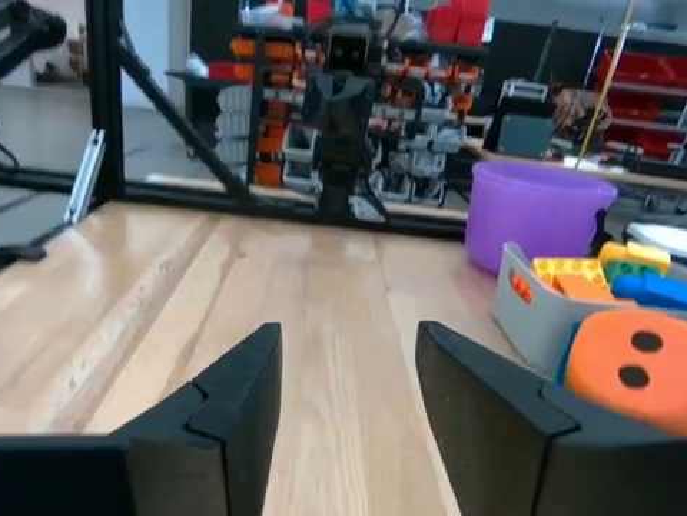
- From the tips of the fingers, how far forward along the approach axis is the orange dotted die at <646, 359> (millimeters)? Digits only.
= 160
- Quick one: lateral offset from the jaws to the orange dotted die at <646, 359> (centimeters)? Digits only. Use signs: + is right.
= 21.0
